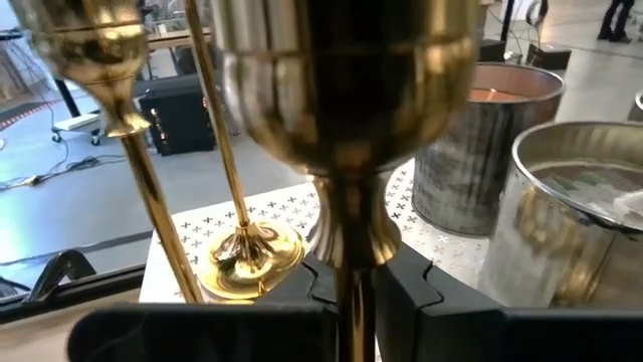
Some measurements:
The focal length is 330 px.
If I'm looking through this camera, how far away is the spot at column 609, row 231? I need it in m. Number only. 0.08
What's the range from the camera to the spot at column 525, row 279? I need it in m. Number only. 0.11
The spot at column 363, row 260 — depth? I need it in m. Number only. 0.07
Please tell me the depth of the spot at column 594, row 84 as seen from the camera. I need it in m. Number only. 3.19
camera distance: the spot at column 179, row 201 less than the spot at column 58, row 113? True or false? True
